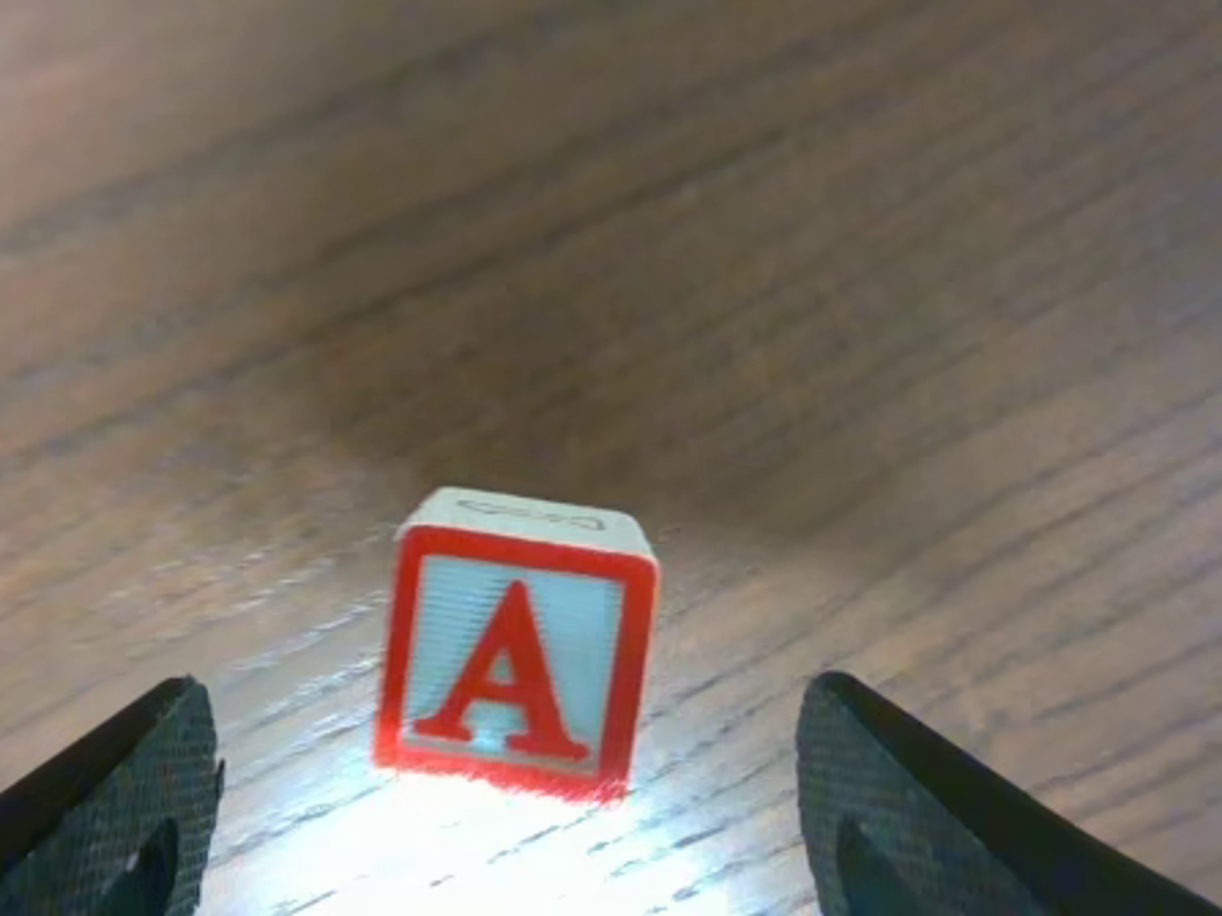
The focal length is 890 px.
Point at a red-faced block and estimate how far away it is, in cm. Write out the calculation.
Location: (526, 575)
Opposite edges: (392, 624), (646, 662)
Span in the image = sqrt((646 - 392)**2 + (662 - 624)**2) = 257 px
Actual span ~ 2.8 cm
Depth = focal length * actual span / span in the image = 890 * 2.8 / 257 = 9.7 cm
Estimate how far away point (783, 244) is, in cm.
12.4
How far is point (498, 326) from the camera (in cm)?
12.7
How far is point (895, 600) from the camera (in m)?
0.126
